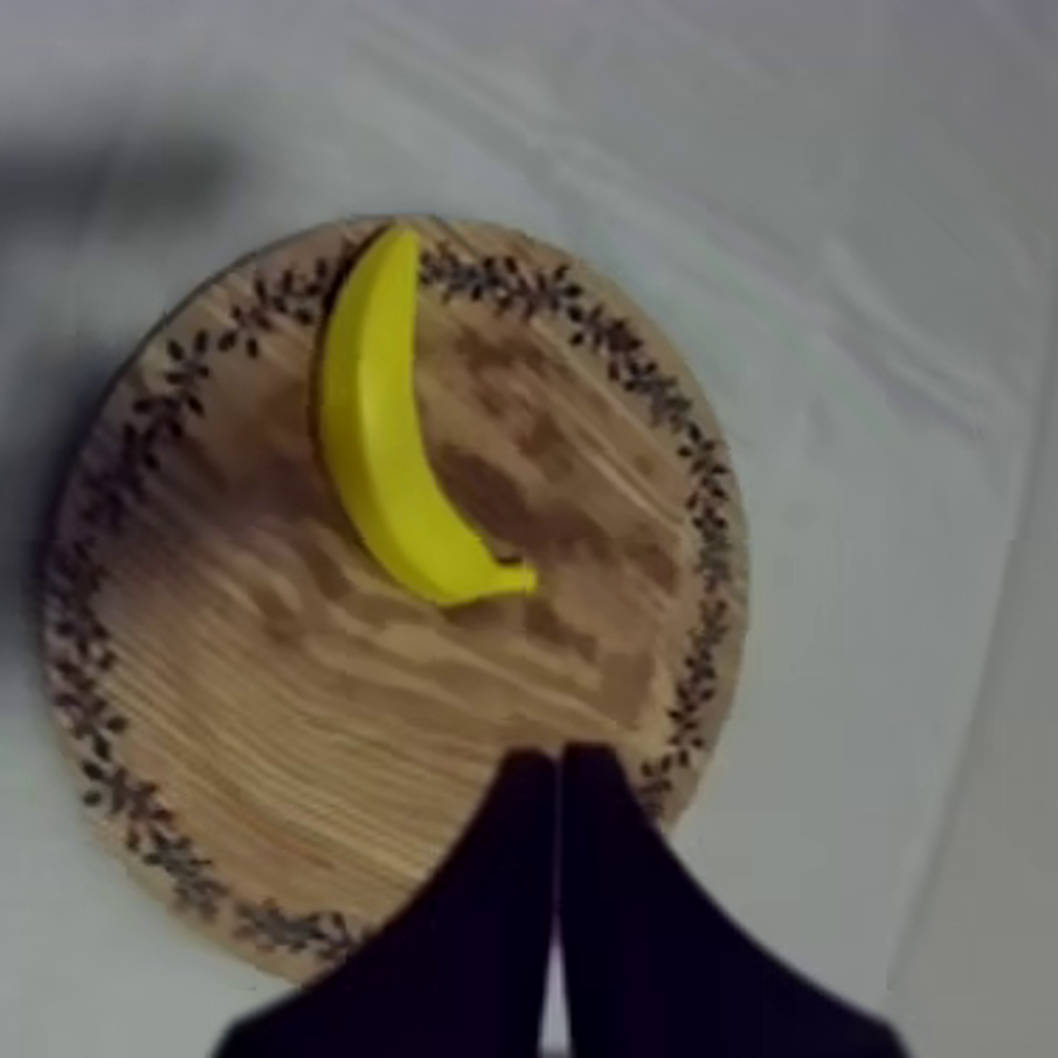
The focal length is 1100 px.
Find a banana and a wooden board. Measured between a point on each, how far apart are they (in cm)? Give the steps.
Banana: at (423, 541), depth: about 37.4 cm
Wooden board: at (291, 710), depth: about 38.2 cm
Difference across the image: about 7.9 cm
Depth difference = 38.2 - 37.4 = 0.8 cm
Total distance = sqrt(difference across the image^2 + depth difference^2) = sqrt(7.9^2 + 0.8^2) = 7.9 cm
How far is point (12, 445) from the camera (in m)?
0.32
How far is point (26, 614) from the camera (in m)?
0.33
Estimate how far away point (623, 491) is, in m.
0.46
